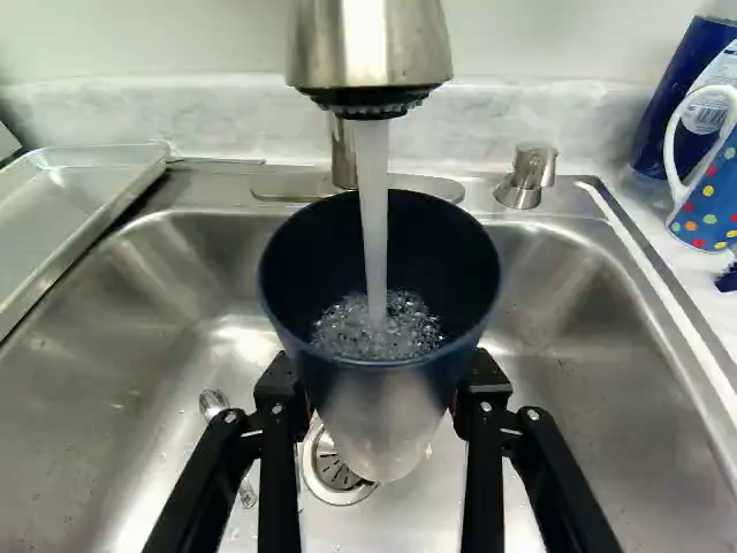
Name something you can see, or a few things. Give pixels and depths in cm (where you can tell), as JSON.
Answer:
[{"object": "cup", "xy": [380, 396]}, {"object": "shallow metal tray", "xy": [73, 213], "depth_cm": 30.3}, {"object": "spoon-like metal utensil", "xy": [215, 403]}, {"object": "sink", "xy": [599, 347], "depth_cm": 26.7}, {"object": "faucet", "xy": [371, 51], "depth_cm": 7.0}, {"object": "drain", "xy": [335, 470], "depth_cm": 33.8}]

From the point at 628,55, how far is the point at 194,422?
0.69 metres

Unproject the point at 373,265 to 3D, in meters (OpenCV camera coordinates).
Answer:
(-0.002, -0.010, 0.125)

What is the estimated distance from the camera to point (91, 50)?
31.6 cm

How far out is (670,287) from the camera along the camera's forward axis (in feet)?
0.78

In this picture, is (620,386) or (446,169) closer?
(620,386)

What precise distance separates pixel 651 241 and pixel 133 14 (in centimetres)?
61.7

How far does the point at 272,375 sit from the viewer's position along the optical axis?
129 mm

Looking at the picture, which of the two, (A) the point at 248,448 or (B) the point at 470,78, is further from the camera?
(B) the point at 470,78

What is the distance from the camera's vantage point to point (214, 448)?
10.4 centimetres

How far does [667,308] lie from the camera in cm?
22.4

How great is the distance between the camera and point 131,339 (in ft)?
1.01

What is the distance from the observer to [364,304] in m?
0.15

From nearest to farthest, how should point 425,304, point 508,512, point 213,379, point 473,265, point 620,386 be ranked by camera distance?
point 473,265
point 425,304
point 620,386
point 508,512
point 213,379

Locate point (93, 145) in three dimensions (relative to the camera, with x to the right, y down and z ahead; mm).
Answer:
(-403, -203, 374)

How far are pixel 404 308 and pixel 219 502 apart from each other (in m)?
0.11

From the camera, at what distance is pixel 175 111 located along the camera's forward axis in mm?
347

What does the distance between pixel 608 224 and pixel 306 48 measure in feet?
1.13
